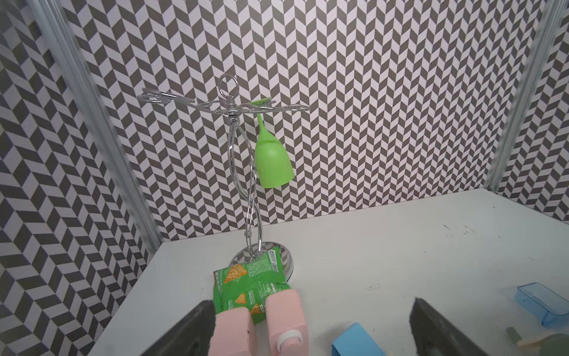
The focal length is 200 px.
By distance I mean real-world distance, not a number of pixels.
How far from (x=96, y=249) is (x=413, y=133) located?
84.7 centimetres

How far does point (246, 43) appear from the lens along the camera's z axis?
43.9cm

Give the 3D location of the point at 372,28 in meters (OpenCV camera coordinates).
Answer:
(0.165, -0.362, 0.472)

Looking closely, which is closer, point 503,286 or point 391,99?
point 503,286

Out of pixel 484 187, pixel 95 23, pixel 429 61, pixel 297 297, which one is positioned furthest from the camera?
pixel 484 187

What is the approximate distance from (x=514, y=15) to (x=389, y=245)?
65.2 centimetres

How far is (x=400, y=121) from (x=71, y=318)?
2.746 feet

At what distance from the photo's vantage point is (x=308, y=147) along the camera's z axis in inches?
22.47

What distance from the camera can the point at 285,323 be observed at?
0.27 meters

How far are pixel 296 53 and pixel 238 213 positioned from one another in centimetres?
43.8

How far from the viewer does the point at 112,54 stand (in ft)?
1.34

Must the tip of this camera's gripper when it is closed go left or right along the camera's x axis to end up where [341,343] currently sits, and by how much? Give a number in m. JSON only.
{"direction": "right", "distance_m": 0.052}

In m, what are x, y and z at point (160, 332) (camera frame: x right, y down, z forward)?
(-0.260, 0.241, 0.362)

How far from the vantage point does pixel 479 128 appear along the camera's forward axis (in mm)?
653

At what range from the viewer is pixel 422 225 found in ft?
1.89

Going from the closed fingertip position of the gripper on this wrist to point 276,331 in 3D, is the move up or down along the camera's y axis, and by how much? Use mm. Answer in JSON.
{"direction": "down", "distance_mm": 124}

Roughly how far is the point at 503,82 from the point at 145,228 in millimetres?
1122

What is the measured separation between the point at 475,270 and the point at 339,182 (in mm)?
372

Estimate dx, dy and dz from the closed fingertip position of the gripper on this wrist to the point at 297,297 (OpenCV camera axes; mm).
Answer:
(-7, 100, 207)

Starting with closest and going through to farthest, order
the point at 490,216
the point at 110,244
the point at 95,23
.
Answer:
the point at 95,23 → the point at 110,244 → the point at 490,216

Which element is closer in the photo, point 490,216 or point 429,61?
point 429,61

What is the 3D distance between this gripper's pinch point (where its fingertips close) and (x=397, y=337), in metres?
0.32

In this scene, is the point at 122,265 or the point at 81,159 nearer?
the point at 81,159

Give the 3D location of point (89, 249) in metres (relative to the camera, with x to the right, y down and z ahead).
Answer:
(-0.431, 0.109, 0.402)

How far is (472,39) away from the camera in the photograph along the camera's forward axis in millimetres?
528

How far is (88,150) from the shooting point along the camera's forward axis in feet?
1.41

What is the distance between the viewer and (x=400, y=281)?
1.354ft
